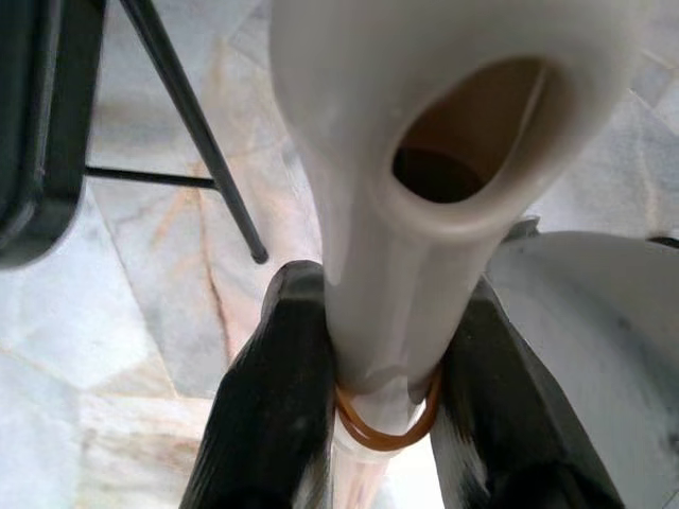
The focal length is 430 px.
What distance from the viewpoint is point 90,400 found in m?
0.780

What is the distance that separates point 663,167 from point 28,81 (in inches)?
28.35

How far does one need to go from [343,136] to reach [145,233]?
748mm

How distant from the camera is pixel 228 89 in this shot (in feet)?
2.236

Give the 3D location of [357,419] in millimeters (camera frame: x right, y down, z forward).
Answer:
(2, 29, 75)

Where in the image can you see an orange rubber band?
(386, 442)

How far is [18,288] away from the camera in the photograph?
0.788 meters

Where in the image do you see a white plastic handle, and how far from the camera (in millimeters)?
(424,126), 66 millimeters

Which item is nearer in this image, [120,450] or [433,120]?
[433,120]

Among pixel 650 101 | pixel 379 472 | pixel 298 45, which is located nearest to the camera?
pixel 298 45

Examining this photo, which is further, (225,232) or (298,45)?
(225,232)

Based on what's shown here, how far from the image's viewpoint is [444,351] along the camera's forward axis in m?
0.068

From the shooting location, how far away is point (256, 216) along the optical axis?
696mm

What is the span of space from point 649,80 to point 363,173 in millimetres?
713

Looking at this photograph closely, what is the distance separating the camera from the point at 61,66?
10.61 inches

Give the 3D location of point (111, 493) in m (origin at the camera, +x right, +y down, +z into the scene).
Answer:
(-0.428, 0.444, 0.789)

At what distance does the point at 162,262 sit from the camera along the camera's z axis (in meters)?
0.729

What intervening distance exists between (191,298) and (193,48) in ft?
1.326

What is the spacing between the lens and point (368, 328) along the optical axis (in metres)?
0.063
